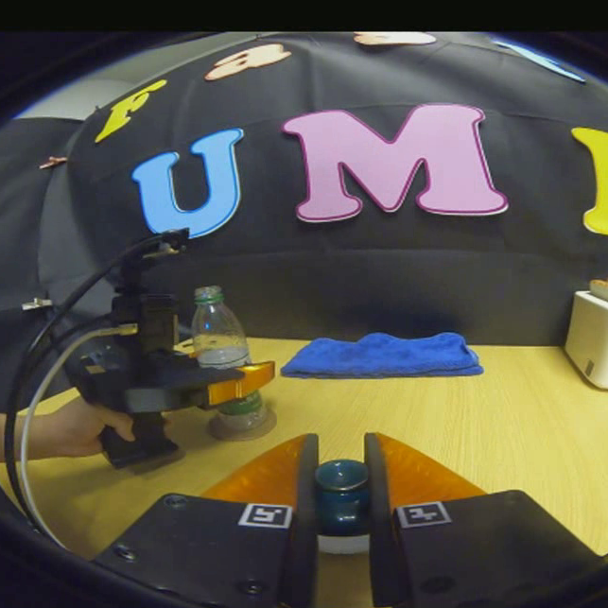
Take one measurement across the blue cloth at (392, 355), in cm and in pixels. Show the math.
Real size ≈ 35.1 cm
Edges: (295, 355), (476, 355)
Apparent size = 476 − 295 = 181 px
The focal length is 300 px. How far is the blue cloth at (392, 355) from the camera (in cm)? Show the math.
Depth = focal length × real size ÷ apparent size = 300 × 35.1 ÷ 181 = 58.2 cm
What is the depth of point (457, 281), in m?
0.546
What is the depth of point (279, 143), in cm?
50.6
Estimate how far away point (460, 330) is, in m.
0.597
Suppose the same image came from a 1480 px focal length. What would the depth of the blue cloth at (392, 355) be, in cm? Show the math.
Depth = focal length × real size ÷ apparent size = 1480 × 35.1 ÷ 181 = 287.0 cm
